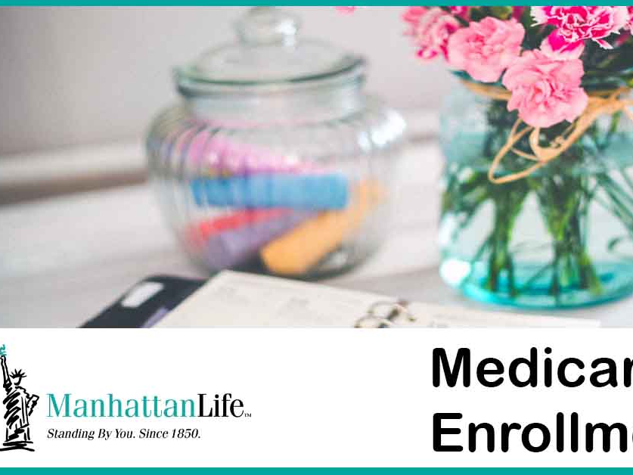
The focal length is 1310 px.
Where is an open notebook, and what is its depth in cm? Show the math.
Location: (327, 307)
Edge pixels: (171, 311), (596, 321)
Size in pixels = √((596 - 171)² + (321 - 311)²) = 425 px
Actual size ≈ 26.0 cm
Depth = focal length × actual size / size in pixels = 1310 × 26.0 / 425 = 80.1 cm
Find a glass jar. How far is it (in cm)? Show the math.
Location: (275, 153)
Edge pixels: (241, 20), (306, 277)
Size in pixels = √((306 - 241)² + (277 - 20)²) = 265 px
Actual size ≈ 17.7 cm
Depth = focal length × actual size / size in pixels = 1310 × 17.7 / 265 = 87.5 cm
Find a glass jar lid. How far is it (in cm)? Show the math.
Location: (268, 59)
Edge pixels: (177, 68), (361, 57)
Size in pixels = √((361 - 177)² + (68 - 57)²) = 184 px
Actual size ≈ 12.3 cm
Depth = focal length × actual size / size in pixels = 1310 × 12.3 / 184 = 87.6 cm
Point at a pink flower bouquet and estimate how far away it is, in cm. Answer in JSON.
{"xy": [585, 133], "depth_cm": 77.4}
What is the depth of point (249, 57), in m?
0.867
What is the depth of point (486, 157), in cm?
79.1
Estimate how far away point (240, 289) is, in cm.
82.6
